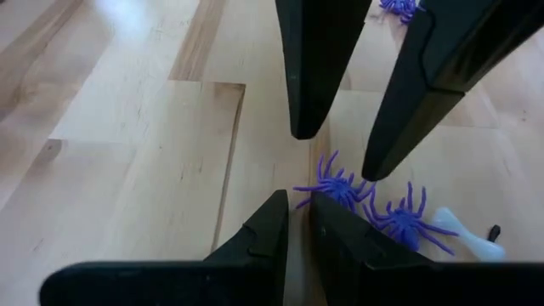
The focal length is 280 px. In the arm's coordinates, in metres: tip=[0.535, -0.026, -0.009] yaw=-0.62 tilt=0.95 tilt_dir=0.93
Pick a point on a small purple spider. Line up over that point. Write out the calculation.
Small purple spider: at (341, 187)
Spot straight below the gripper: (299, 205)
Gap right in the picture: about 0.018 m
Gap up in the picture: about 0.006 m
Picture right, in the arm's axes = (cos(yaw), sin(yaw)) = (cos(-0.62), sin(-0.62)) = (0.814, -0.581)
Picture up, in the arm's axes = (-sin(yaw), cos(yaw)) = (0.581, 0.814)
Move = gap right * picture right + gap up * picture up = 0.018 * (0.814, -0.581) + 0.006 * (0.581, 0.814) = (0.018, -0.006) m
New position = tip + move = (0.535, -0.026) + (0.018, -0.006) = (0.553, -0.032) m
Length of the move = sqrt(0.018^2 + (-0.006)^2) = 0.019 m
Lined up already (within 0.02 m)? 0.019 < 0.02, so yes
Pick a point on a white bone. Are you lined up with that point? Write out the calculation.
White bone: at (467, 238)
Spot straight below the gripper: (299, 205)
Gap right in the picture: about 0.062 m
Gap up in the picture: about -0.015 m
Picture right, in the arm's axes = (cos(yaw), sin(yaw)) = (cos(-0.62), sin(-0.62)) = (0.814, -0.581)
Picture up, in the arm's axes = (-sin(yaw), cos(yaw)) = (0.581, 0.814)
Move = gap right * picture right + gap up * picture up = 0.062 * (0.814, -0.581) + (-0.015) * (0.581, 0.814) = (0.042, -0.048) m
New position = tip + move = (0.535, -0.026) + (0.042, -0.048) = (0.577, -0.074) m
Length of the move = sqrt(0.042^2 + (-0.048)^2) = 0.064 m
Lined up (within 0.02 m)? 0.064 >= 0.02, so no
